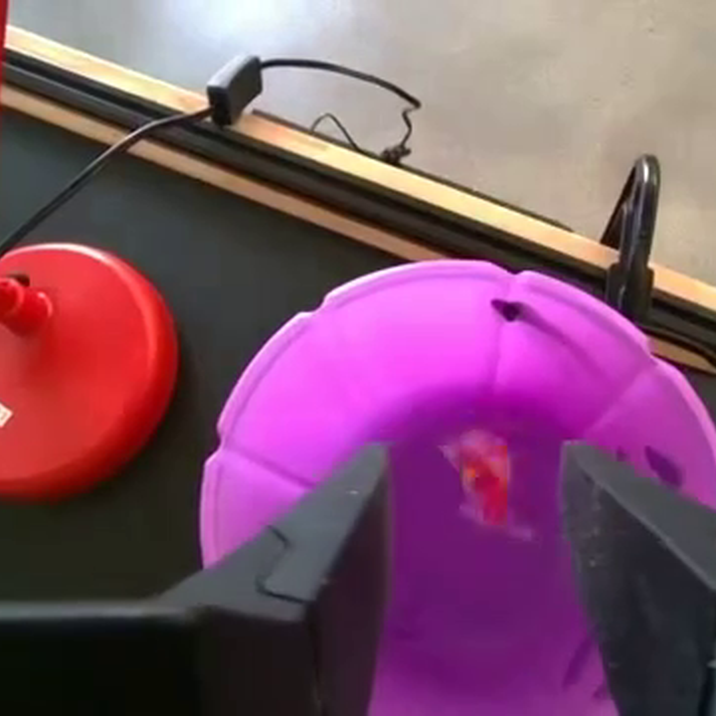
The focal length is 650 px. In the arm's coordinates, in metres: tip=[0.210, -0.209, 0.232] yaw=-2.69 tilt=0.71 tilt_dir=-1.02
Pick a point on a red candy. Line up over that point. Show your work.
Red candy: at (476, 478)
Spot straight below the gripper: (483, 550)
Offset right in the picture ≈ -0.002 m
Offset up in the picture ≈ 0.037 m
Picture right, in the arm's axes = (cos(yaw), sin(yaw)) = (cos(-2.69), sin(-2.69)) = (-0.900, -0.436)
Picture up, in the arm's axes = (-sin(yaw), cos(yaw)) = (0.436, -0.900)
Move = offset right × picture right + offset up × picture up = -0.002 × (-0.900, -0.436) + 0.037 × (0.436, -0.900) = (0.018, -0.032) m
Goal = tip + move = (0.210, -0.209) + (0.018, -0.032) = (0.228, -0.241) m
Distance to move = √(0.018² + (-0.032)²) = 0.037 m
Lined up before moving (within 0.02 m)? 0.037 ≥ 0.02, so no
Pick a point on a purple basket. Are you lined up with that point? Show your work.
Purple basket: at (452, 398)
Spot straight below the gripper: (483, 550)
Offset right in the picture ≈ -0.014 m
Offset up in the picture ≈ 0.076 m
Picture right, in the arm's axes = (cos(yaw), sin(yaw)) = (cos(-2.69), sin(-2.69)) = (-0.900, -0.436)
Picture up, in the arm's axes = (-sin(yaw), cos(yaw)) = (0.436, -0.900)
Move = offset right × picture right + offset up × picture up = -0.014 × (-0.900, -0.436) + 0.076 × (0.436, -0.900) = (0.046, -0.062) m
Goal = tip + move = (0.210, -0.209) + (0.046, -0.062) = (0.256, -0.271) m
Distance to move = √(0.046² + (-0.062)²) = 0.077 m
Lined up (within 0.02 m)? 0.077 ≥ 0.02, so no
